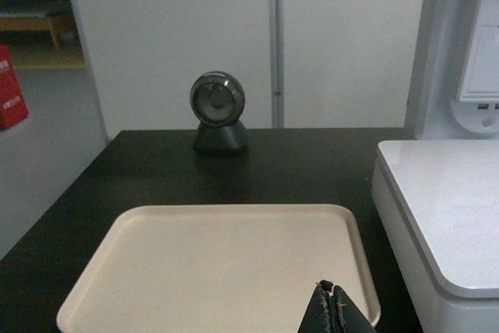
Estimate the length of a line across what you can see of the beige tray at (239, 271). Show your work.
True size: about 30.7 cm
Opposite edges: (82, 273), (369, 270)
Apparent size = sqrt((369 - 82)^2 + (273 - 270)^2) = 287 px
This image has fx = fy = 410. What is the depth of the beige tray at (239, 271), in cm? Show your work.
Distance = focal length * true size / apparent size = 410 * 30.7 / 287 = 43.9 cm
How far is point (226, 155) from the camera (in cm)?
71.3
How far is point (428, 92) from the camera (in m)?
0.586
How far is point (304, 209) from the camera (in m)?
0.549
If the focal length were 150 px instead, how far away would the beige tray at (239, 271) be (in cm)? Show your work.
Distance = focal length * true size / apparent size = 150 * 30.7 / 287 = 16.0 cm
